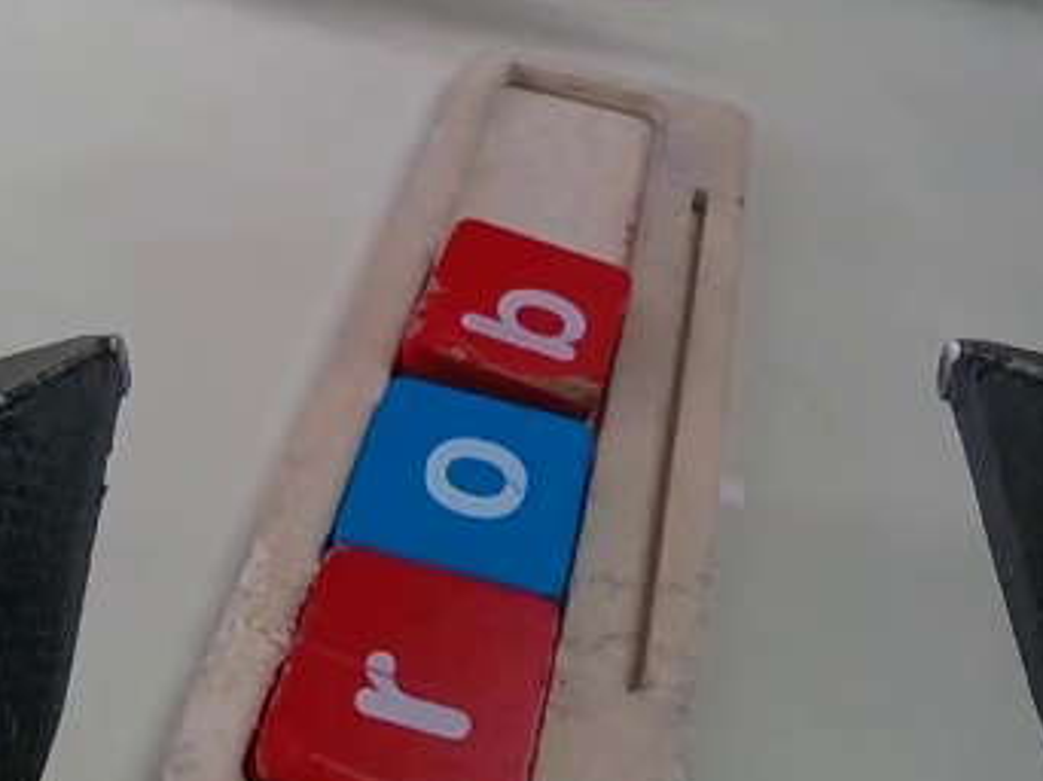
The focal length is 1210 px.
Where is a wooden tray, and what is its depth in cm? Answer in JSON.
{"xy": [614, 169], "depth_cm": 23.5}
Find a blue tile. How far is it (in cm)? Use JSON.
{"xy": [471, 480], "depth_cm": 16.8}
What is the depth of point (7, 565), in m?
0.08
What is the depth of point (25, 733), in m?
0.08
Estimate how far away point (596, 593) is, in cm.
16.3
